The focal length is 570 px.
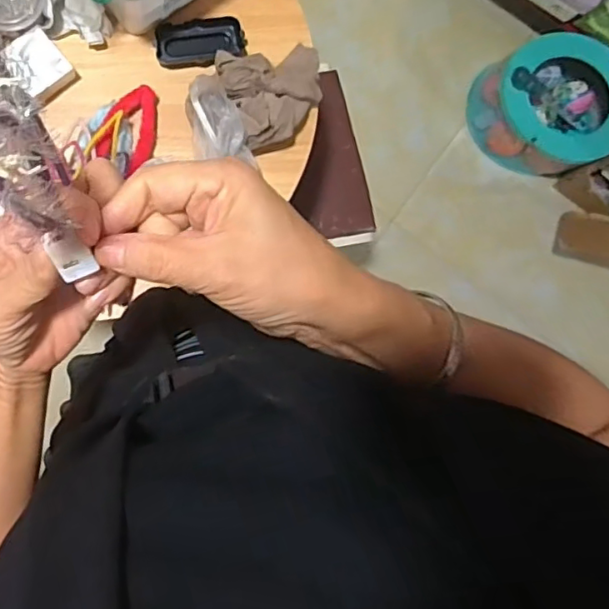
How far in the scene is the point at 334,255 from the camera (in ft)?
0.896

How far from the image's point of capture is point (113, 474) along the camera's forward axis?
0.859ft

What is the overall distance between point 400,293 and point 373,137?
121.5cm

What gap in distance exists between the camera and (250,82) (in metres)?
0.616

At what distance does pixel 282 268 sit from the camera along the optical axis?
25.6cm

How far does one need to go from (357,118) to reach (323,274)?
4.129ft

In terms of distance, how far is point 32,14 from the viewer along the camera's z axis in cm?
55.7

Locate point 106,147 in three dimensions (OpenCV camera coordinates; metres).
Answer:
(-0.225, -0.178, 0.596)

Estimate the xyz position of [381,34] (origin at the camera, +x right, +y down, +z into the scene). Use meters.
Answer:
(0.192, -0.680, 1.381)

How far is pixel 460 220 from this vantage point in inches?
56.60

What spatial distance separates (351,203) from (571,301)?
2.551 ft

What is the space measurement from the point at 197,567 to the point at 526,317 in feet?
4.594

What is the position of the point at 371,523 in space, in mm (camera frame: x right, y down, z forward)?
(18, 72, 242)

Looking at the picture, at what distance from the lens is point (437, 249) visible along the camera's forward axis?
1444mm

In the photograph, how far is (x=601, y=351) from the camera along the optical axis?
5.272 ft

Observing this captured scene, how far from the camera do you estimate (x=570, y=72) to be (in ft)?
4.494
